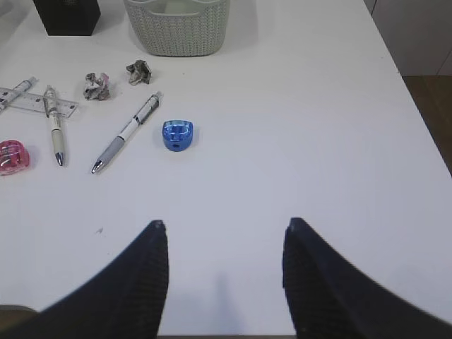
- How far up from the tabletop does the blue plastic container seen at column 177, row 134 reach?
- 0.7 inches
